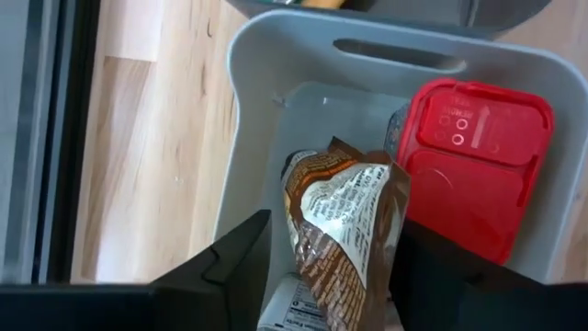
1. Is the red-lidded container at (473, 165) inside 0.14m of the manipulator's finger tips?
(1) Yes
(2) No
(1)
